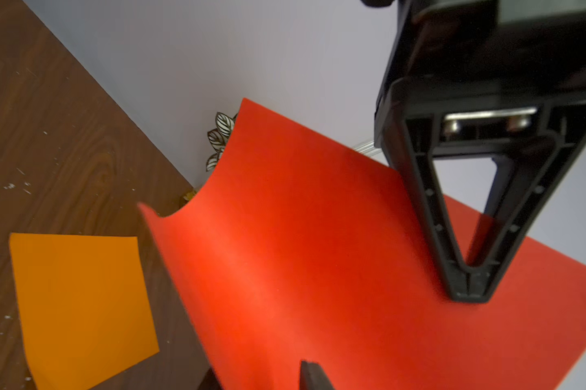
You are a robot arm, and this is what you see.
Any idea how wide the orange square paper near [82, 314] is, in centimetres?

20.7cm

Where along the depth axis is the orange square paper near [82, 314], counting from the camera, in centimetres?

39.3cm

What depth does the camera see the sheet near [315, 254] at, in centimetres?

14.3cm

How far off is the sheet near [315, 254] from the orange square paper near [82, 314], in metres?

0.388m

